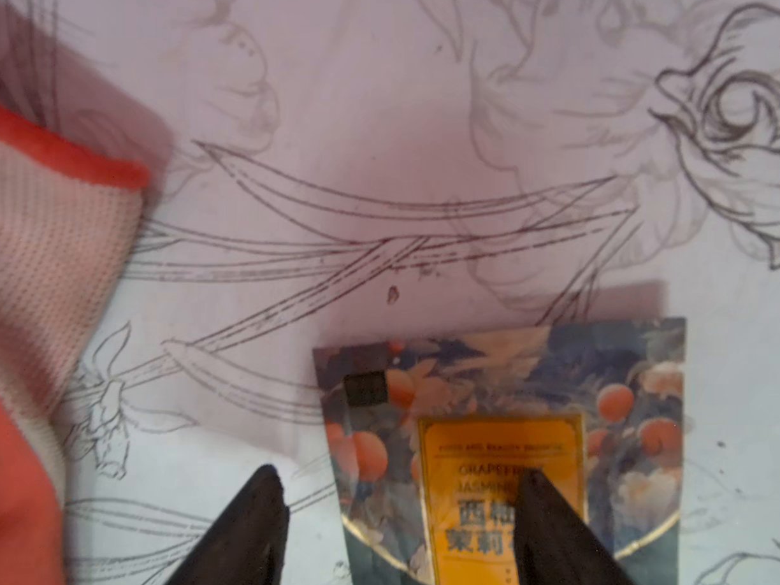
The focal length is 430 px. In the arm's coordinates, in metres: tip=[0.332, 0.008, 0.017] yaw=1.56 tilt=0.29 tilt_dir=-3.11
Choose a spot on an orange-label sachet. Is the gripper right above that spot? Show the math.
Orange-label sachet: pixel (506, 392)
Going straight down, the gripper lands at: (403, 475)
Offset right in the picture ≈ 0.023 m
Offset up in the picture ≈ 0.020 m
Picture right, in the arm's axes = (cos(yaw), sin(yaw)) = (cos(1.56), sin(1.56)) = (0.011, 1.000)
Picture up, in the arm's axes = (-sin(yaw), cos(yaw)) = (-1.000, 0.011)
Move = offset right × picture right + offset up × picture up = 0.023 × (0.011, 1.000) + 0.020 × (-1.000, 0.011) = (-0.020, 0.023) m
Target = tip + move = (0.332, 0.008) + (-0.020, 0.023) = (0.312, 0.031) m
Length of the move = √((-0.020)² + 0.023²) = 0.030 m
Lined up (within 0.02 m)? 0.030 ≥ 0.02, so no
